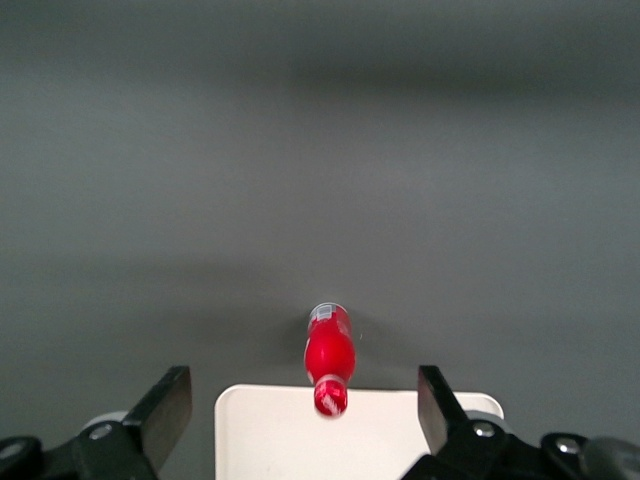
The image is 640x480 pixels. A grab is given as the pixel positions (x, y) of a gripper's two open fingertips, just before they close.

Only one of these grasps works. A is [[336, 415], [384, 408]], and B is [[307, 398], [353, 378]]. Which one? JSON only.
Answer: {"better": "B", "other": "slips"}

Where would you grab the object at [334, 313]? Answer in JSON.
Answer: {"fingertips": [[304, 383], [354, 377]]}

